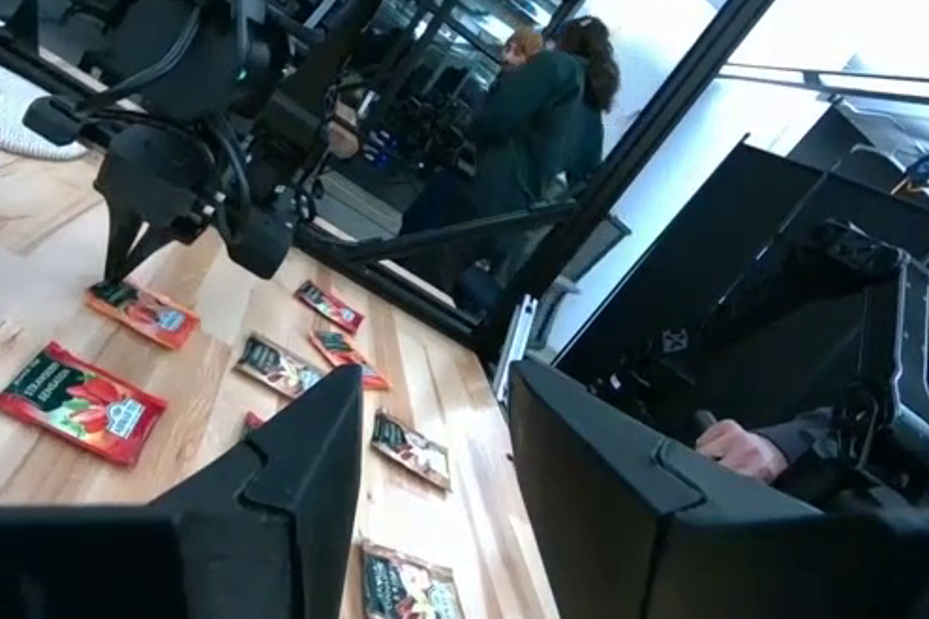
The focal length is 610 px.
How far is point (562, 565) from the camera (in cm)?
8.2
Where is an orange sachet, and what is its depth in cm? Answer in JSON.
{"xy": [149, 316], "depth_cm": 43.9}
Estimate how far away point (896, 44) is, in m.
2.764
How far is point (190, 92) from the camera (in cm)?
31.1
